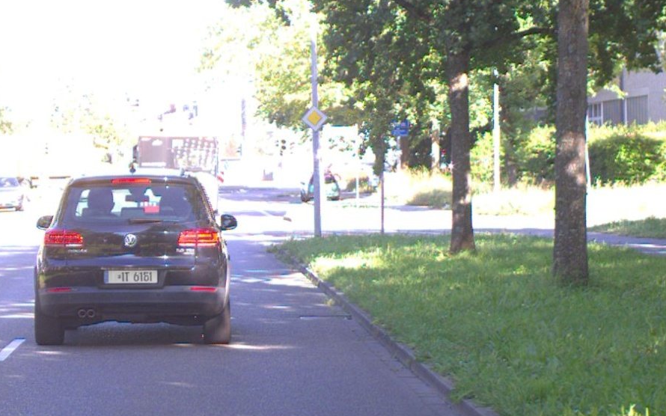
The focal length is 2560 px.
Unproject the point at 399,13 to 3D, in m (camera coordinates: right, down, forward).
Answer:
(1.02, -2.95, 39.29)

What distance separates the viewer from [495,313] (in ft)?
80.2

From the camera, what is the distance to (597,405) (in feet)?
49.3

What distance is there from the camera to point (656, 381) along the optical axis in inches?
640

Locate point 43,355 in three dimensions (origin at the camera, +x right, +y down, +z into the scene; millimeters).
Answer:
(-2499, 1271, 22103)

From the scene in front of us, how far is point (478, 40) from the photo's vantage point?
40996mm

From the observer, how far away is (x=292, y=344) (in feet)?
78.4

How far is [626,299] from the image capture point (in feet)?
87.3

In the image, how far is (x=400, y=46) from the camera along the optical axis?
41363 millimetres

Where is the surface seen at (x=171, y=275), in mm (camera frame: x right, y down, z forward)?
(-1444, 601, 22975)

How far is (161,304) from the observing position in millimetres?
22900

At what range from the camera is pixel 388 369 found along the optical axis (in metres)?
20.7
